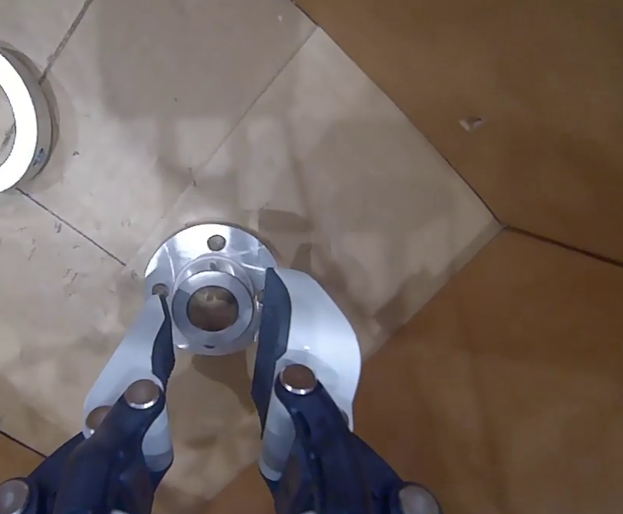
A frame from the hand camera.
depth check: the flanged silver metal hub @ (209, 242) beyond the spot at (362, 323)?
no

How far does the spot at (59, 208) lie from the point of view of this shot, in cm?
Its depth is about 13.7 cm.

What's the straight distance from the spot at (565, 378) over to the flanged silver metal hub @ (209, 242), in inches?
About 5.0 in, straight-line.

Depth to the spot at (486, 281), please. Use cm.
Approximately 17.5 cm.

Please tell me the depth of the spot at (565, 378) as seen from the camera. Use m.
Estimated at 0.126 m.

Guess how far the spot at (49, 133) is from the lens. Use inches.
Approximately 5.0 in.

